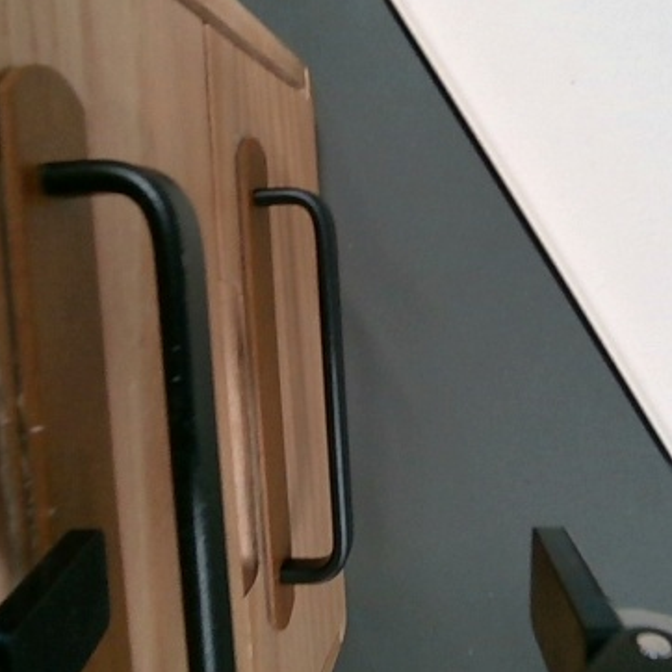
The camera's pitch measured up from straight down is 15°.
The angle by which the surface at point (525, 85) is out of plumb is 89°.
